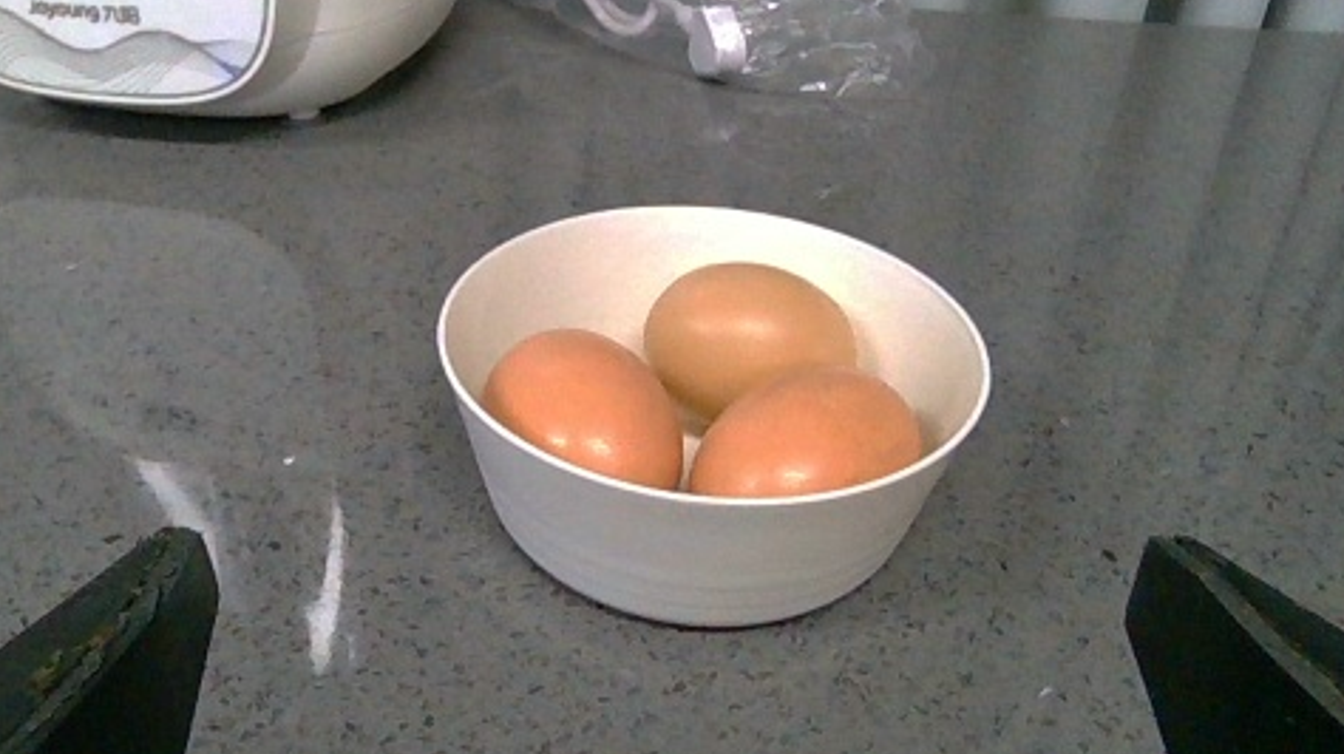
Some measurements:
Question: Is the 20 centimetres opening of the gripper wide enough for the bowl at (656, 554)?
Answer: Yes

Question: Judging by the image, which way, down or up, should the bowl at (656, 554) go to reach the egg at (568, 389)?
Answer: Up

